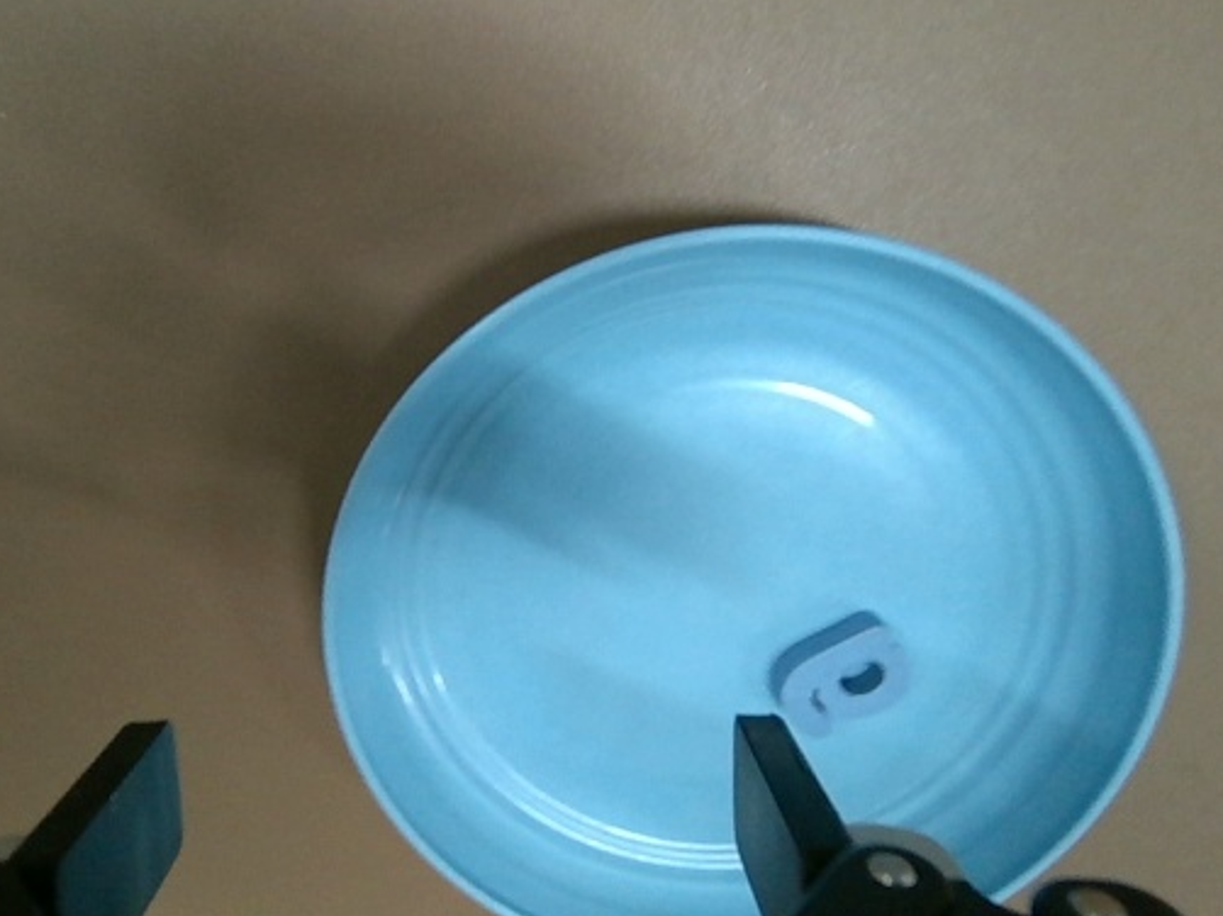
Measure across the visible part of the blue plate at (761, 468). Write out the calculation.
Physical size ≈ 19.3 cm
Edge pixels: (329, 679), (1166, 492)
Size in the image = sqrt((1166 - 329)^2 + (679 - 492)^2) = 858 px
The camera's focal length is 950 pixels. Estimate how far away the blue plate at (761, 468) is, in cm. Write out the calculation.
Distance from the camera = focal length * physical size / size in the image = 950 * 19.3 / 858 = 21.4 cm
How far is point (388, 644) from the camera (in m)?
0.23
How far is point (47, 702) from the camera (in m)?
0.26
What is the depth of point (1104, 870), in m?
0.26
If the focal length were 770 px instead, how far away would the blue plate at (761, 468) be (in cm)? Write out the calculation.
Distance from the camera = focal length * physical size / size in the image = 770 * 19.3 / 858 = 17.3 cm
